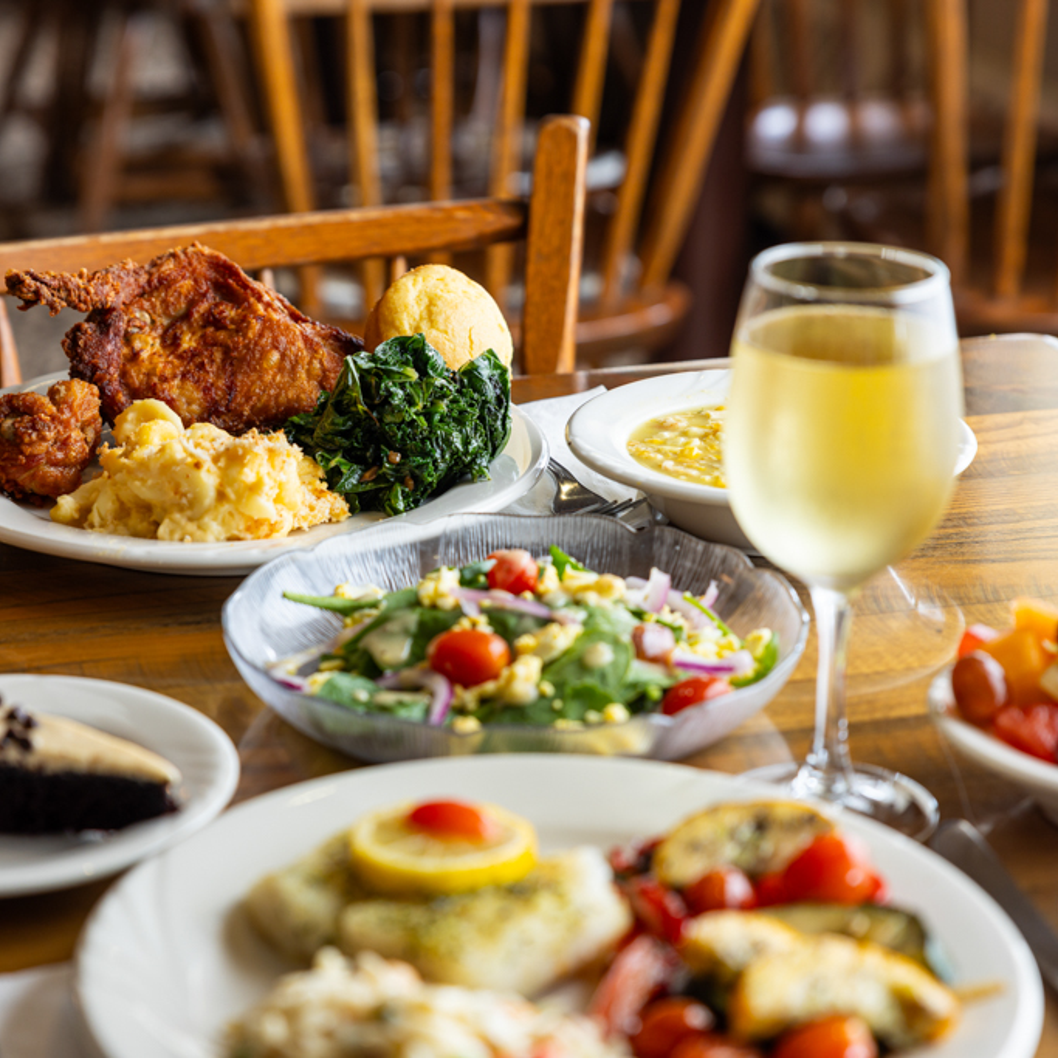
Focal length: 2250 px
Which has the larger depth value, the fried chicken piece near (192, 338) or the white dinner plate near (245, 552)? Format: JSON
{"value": "fried chicken piece"}
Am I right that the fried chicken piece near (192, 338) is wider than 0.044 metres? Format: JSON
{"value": true}
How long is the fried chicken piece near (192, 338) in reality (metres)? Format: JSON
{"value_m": 0.145}
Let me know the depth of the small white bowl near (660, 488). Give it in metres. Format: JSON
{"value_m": 0.866}
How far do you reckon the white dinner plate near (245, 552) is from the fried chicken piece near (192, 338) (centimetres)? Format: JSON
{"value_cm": 16.7}
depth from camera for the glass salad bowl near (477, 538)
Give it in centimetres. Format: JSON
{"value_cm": 85.1}
